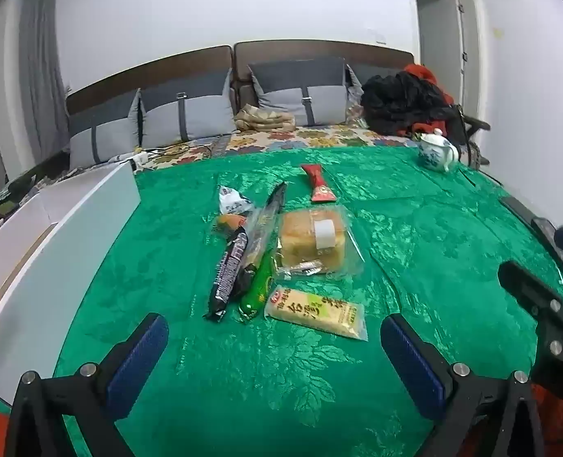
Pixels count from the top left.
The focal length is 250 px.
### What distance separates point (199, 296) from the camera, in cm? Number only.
26.7

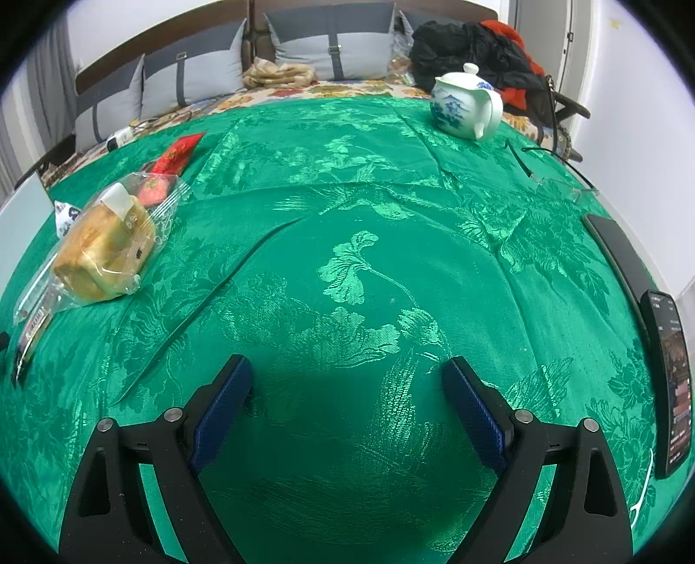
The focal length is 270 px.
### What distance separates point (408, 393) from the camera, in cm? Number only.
10.9

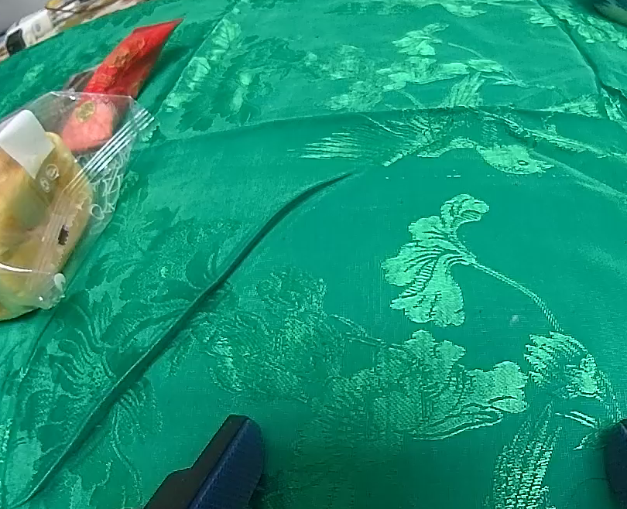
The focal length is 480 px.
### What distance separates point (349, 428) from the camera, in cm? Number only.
11.8

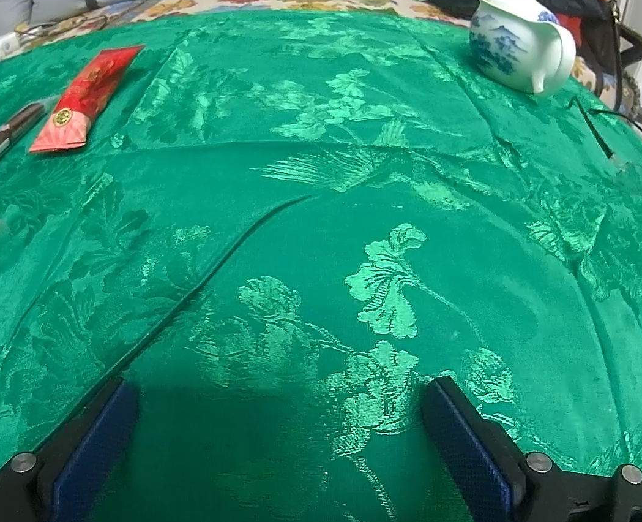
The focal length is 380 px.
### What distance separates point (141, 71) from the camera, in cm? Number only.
27.3

